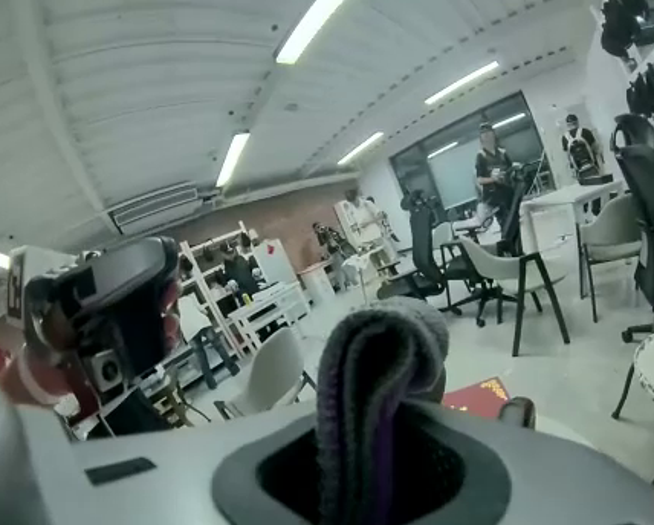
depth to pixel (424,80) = 2.66 metres
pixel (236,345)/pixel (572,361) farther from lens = pixel (236,345)
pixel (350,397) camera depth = 0.07 metres
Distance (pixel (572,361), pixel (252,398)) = 1.65 metres
